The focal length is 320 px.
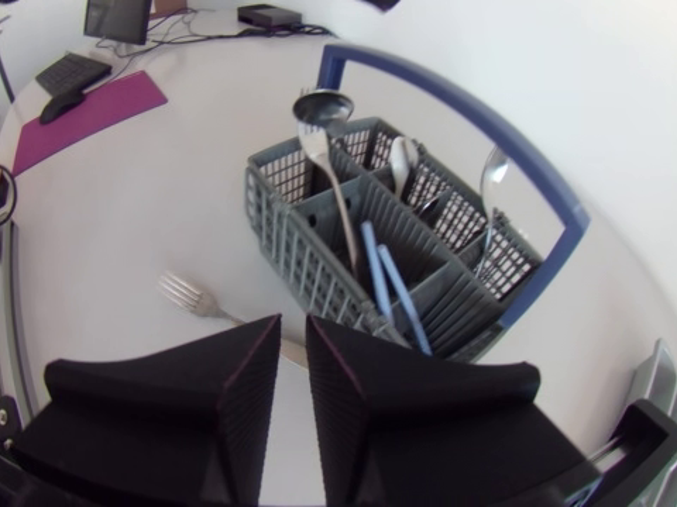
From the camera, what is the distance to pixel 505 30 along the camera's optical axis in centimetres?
47.2

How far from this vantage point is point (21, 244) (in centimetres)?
27.6

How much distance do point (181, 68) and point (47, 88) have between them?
17.79 inches

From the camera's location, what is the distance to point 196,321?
278mm

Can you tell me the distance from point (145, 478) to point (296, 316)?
27.4cm

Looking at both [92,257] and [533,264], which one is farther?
[92,257]

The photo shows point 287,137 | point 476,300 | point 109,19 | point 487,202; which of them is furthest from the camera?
point 109,19

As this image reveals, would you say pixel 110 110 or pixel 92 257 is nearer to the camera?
pixel 92 257

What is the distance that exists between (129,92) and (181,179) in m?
0.365

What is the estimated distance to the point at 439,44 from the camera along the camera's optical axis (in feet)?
1.998

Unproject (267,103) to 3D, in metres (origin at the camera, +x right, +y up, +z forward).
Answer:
(-0.122, 0.268, 0.517)

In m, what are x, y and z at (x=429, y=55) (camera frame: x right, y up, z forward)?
(0.235, 0.470, 0.648)

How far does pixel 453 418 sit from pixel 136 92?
0.741m

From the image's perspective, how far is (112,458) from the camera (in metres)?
0.028

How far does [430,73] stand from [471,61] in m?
0.579

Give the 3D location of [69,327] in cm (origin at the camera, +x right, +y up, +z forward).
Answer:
(-27.4, -8.3, 24.1)

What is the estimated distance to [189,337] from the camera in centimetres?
26.7

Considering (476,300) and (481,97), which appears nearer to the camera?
(476,300)

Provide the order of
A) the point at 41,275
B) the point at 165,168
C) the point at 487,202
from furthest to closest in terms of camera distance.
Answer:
the point at 165,168 → the point at 41,275 → the point at 487,202

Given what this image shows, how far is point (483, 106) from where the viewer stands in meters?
0.146

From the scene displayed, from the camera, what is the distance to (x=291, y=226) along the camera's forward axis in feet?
0.741

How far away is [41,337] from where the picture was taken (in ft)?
0.734

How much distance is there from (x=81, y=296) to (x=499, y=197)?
577 mm
